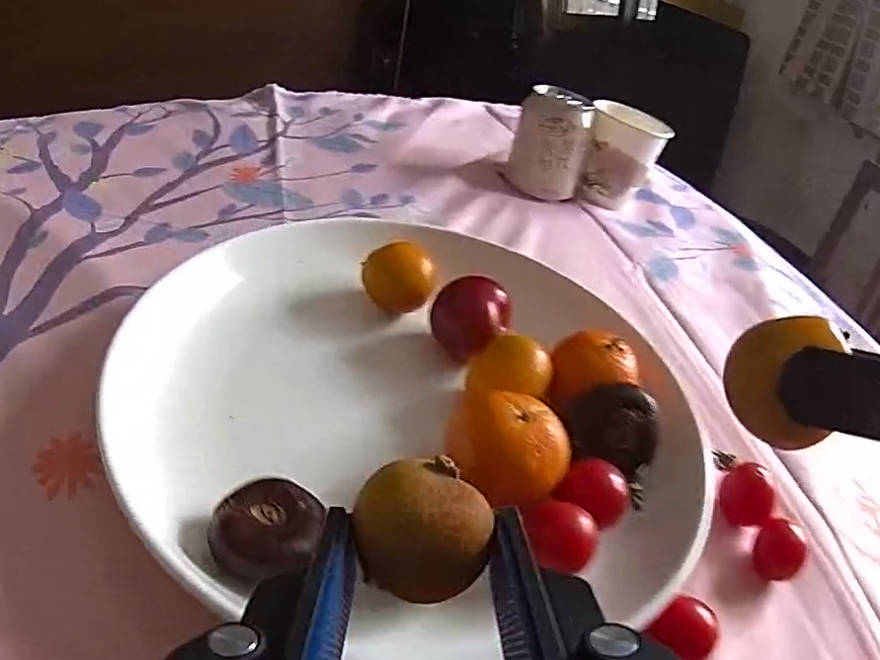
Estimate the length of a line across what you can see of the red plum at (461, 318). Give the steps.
True size: about 4.1 cm
Edges: (435, 340), (502, 286)
Apparent size = sqrt((502 - 435)^2 + (340 - 286)^2) = 86 px
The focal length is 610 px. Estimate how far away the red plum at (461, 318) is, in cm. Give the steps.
Depth = focal length * true size / apparent size = 610 * 4.1 / 86 = 29.1 cm
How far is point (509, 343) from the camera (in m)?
0.27
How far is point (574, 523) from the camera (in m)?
0.20
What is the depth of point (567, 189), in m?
0.50
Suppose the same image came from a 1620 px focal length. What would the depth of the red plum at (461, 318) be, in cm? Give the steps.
Depth = focal length * true size / apparent size = 1620 * 4.1 / 86 = 77.2 cm
